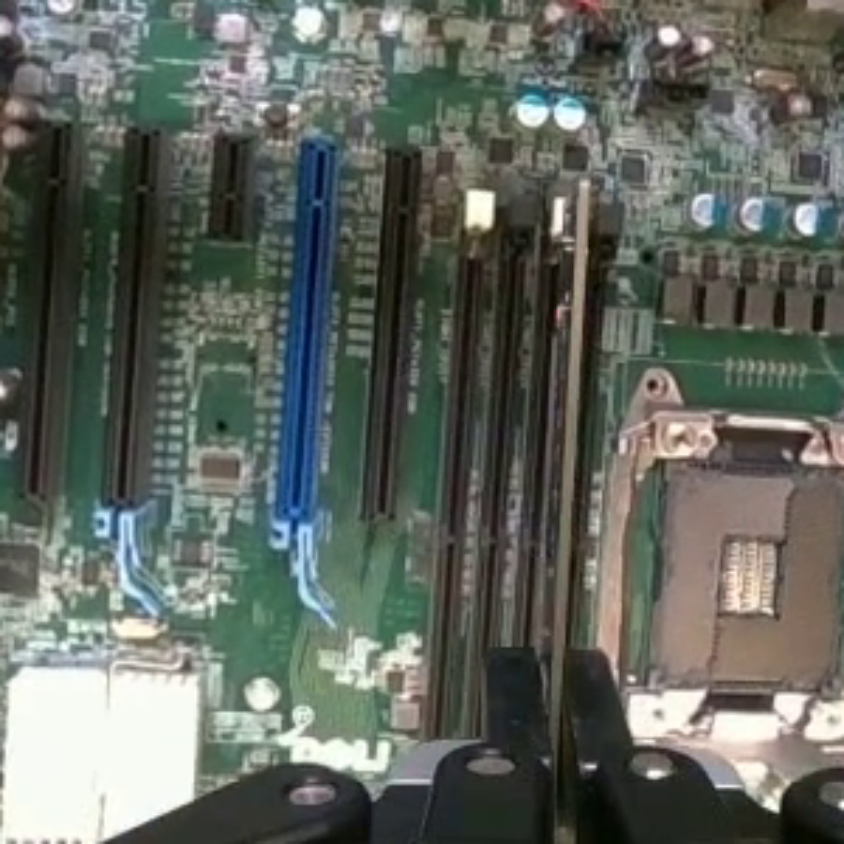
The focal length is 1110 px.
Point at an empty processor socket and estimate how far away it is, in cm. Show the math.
Pixel: (761, 555)
Edge pixels: (742, 691), (758, 475)
Apparent size = √((758 − 742)² + (691 − 475)²) = 217 px
Real size ≈ 5.5 cm
Depth = focal length × real size / apparent size = 1110 × 5.5 / 217 = 28.1 cm
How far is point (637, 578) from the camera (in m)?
0.28
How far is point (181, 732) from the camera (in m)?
0.27
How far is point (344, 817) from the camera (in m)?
0.10
